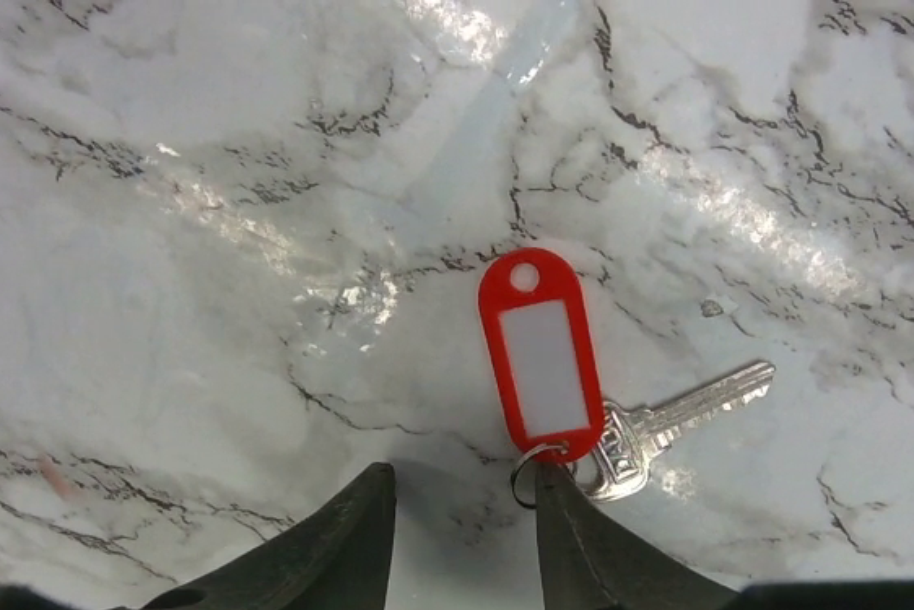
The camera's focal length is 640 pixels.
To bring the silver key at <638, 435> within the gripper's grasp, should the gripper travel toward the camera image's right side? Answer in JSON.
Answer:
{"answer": "yes"}
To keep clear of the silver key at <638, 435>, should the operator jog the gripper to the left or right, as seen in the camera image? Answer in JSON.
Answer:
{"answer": "left"}
